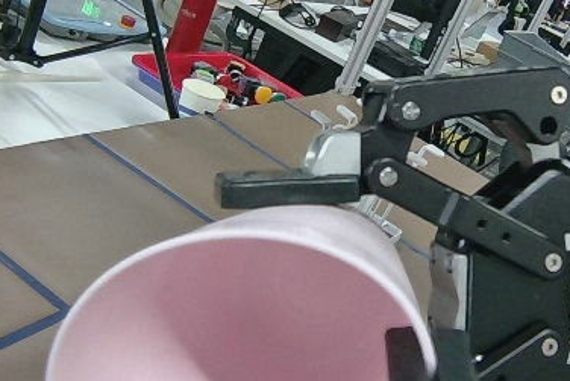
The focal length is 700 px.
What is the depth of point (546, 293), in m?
0.213
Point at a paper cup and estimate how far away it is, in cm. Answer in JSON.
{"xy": [243, 327], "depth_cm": 20.8}
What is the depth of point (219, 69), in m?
1.512
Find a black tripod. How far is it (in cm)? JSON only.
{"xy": [12, 40], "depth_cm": 113.3}
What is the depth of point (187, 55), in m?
1.431
